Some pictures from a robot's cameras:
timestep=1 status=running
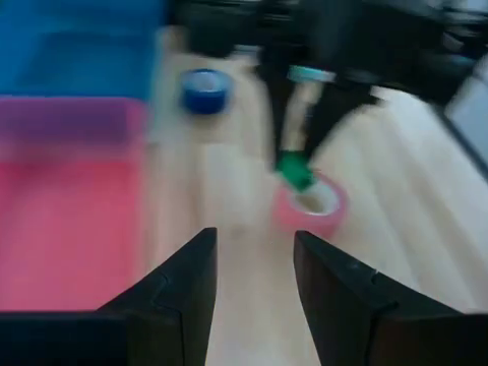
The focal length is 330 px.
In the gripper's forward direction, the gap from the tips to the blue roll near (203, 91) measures 11.5 in.
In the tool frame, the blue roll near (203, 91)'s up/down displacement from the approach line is 1.2 in up.
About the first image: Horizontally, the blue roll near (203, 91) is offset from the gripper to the left.
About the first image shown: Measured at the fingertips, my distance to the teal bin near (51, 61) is 17.1 in.
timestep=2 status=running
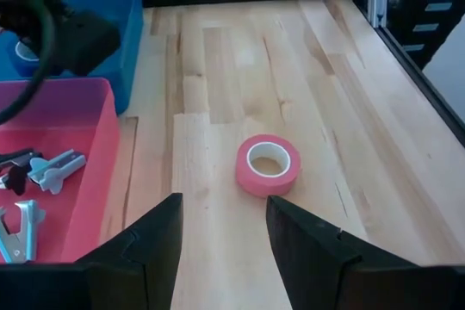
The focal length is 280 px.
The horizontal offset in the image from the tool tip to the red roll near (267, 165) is 2.4 in right.
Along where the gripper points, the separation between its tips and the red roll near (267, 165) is 7.0 in.
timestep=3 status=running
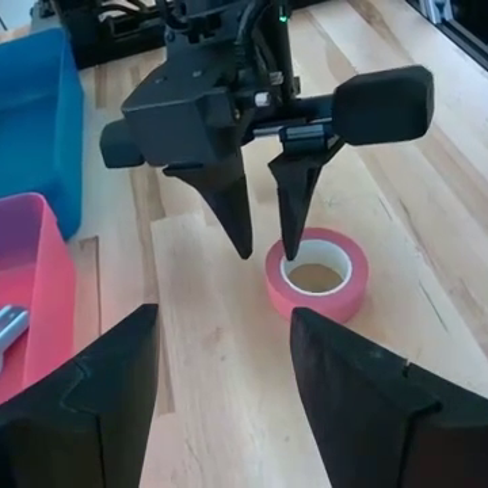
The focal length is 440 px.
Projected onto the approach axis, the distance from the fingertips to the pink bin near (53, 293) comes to 6.2 in.
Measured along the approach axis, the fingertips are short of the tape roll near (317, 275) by 6.7 in.
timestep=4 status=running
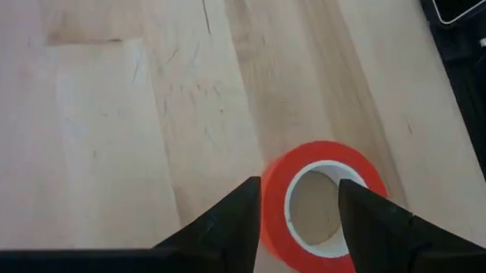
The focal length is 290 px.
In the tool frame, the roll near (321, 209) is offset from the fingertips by 0.6 in right, 1.2 in down and 1.3 in forward.
